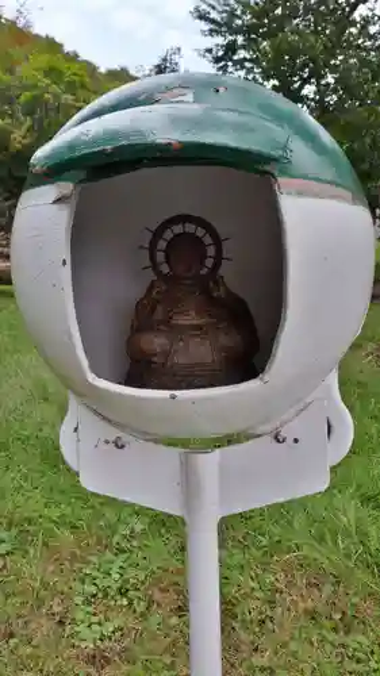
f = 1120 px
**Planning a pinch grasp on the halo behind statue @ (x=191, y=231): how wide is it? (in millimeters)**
about 107 millimeters

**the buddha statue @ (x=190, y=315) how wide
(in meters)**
about 0.164 meters

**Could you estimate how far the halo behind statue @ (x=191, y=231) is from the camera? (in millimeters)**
about 1637 millimeters

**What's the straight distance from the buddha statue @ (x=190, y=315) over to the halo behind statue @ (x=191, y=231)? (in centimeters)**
about 14.4 centimeters

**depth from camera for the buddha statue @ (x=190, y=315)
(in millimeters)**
about 1564 millimeters

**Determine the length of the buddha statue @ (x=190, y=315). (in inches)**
about 9.6 inches

